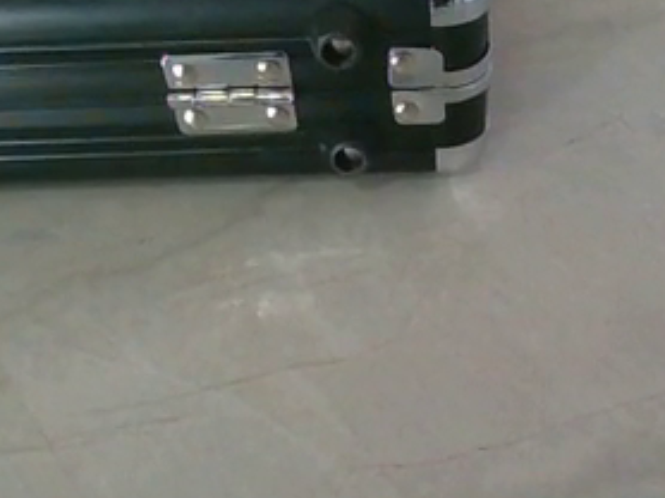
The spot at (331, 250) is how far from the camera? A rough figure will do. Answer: Approx. 26 cm.
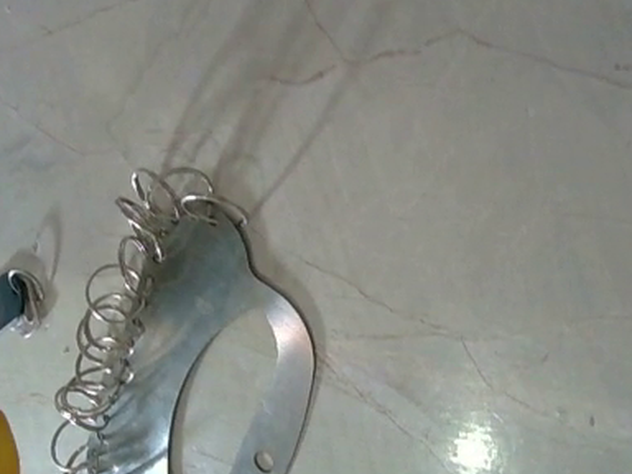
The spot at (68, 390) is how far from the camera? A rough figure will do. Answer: Approx. 27 cm.
